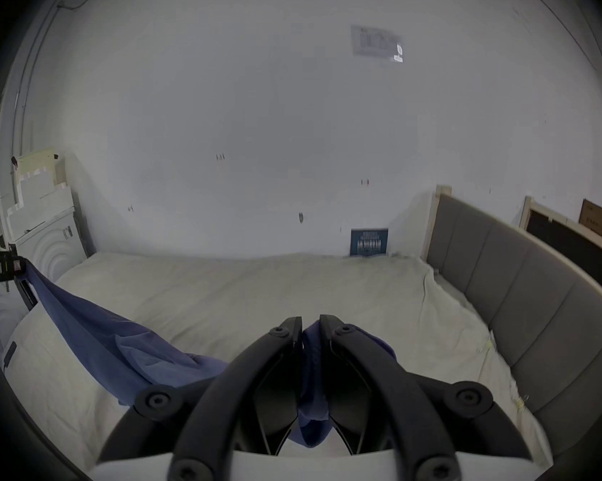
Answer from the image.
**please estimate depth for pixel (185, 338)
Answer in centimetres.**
48.1 centimetres.

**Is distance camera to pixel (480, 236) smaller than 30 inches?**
Yes.

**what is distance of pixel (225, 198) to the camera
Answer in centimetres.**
85.5 centimetres.

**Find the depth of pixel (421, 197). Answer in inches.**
31.6 inches.

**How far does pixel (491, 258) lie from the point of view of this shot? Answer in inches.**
15.9 inches.

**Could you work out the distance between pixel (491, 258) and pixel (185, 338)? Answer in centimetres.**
89.3 centimetres.

